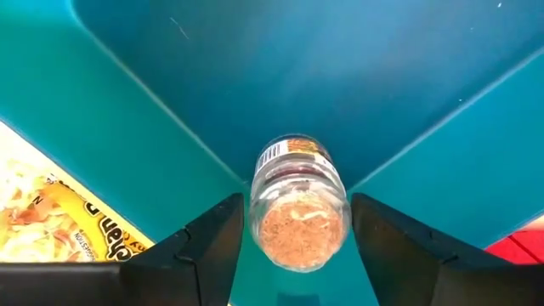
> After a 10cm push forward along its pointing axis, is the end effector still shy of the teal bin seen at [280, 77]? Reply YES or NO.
NO
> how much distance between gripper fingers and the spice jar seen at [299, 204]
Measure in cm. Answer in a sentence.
The spice jar seen at [299, 204] lies roughly 2.3cm from the fingertips.
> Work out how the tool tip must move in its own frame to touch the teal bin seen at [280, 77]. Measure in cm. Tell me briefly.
It's 0.7cm to the left, 4.5cm up and 4.5cm forward.
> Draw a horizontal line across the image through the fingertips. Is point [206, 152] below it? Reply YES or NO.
NO.
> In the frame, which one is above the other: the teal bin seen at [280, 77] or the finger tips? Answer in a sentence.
The teal bin seen at [280, 77] appears above the finger tips in the frame.
